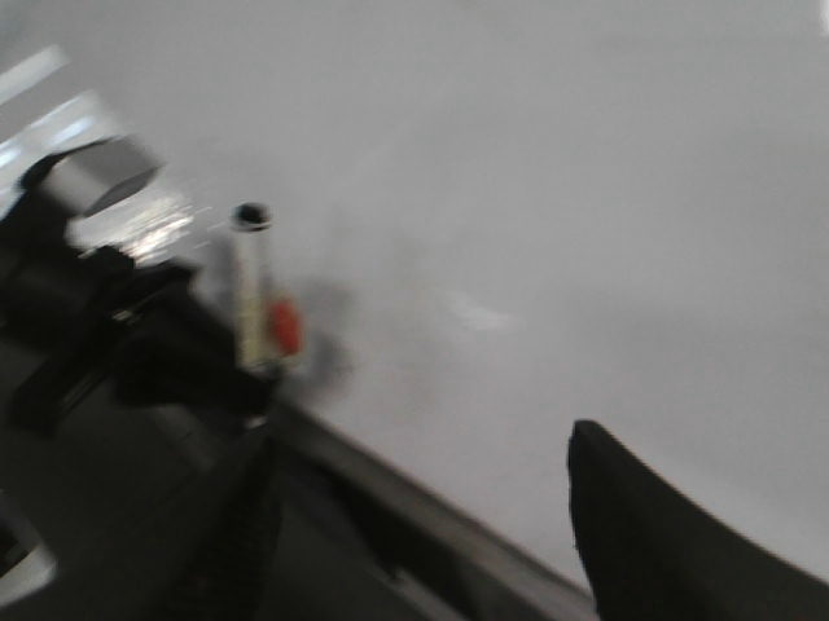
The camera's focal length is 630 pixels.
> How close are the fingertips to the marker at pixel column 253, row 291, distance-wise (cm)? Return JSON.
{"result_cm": 18.6}
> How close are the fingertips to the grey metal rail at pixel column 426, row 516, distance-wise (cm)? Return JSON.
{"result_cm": 20.6}
